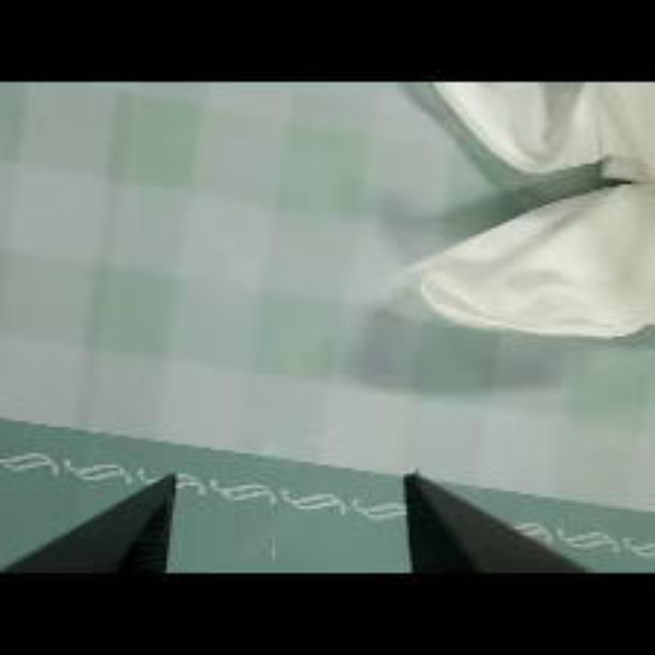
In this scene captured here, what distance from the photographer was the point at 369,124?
0.32m

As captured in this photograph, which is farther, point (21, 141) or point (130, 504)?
point (21, 141)

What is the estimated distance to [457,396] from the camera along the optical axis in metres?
0.34

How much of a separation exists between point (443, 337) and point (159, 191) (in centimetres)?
15.4

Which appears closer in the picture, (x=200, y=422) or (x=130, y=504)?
(x=130, y=504)

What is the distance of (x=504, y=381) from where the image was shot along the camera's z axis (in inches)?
13.23

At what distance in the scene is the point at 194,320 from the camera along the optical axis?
323mm

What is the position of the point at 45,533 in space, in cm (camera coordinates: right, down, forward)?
(-11.6, 8.2, 32.5)

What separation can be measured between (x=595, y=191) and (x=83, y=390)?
0.27m

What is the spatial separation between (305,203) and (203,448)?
5.08 inches

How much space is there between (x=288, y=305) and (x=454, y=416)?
0.10 meters

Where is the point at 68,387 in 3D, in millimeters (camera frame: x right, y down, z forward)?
(-103, 11, 321)

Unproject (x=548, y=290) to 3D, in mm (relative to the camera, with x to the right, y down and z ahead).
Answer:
(130, -36, 332)

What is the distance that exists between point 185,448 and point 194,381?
0.110 ft

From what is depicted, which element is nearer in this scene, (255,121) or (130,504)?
(130,504)

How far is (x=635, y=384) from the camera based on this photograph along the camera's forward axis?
341 millimetres

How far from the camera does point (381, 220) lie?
0.32 m

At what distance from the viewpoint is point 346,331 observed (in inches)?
12.89

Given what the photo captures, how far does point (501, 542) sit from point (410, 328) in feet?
0.63

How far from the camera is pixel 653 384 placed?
0.34 metres

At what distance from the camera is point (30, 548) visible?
0.33 metres
